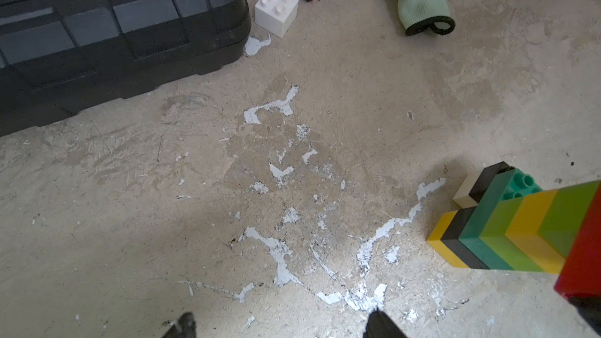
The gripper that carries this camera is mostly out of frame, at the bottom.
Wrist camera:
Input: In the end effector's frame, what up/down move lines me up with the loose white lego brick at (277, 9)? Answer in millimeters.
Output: The up/down move of the end effector in its own frame that lines it up with the loose white lego brick at (277, 9) is 112 millimeters up.
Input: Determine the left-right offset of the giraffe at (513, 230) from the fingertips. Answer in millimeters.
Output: 135 millimeters right to line up with the giraffe at (513, 230).
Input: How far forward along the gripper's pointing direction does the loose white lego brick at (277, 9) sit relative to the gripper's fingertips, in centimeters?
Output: Looks like 22.4 centimeters.
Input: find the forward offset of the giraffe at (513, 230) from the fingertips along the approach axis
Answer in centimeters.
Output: The giraffe at (513, 230): 6.4 centimeters.
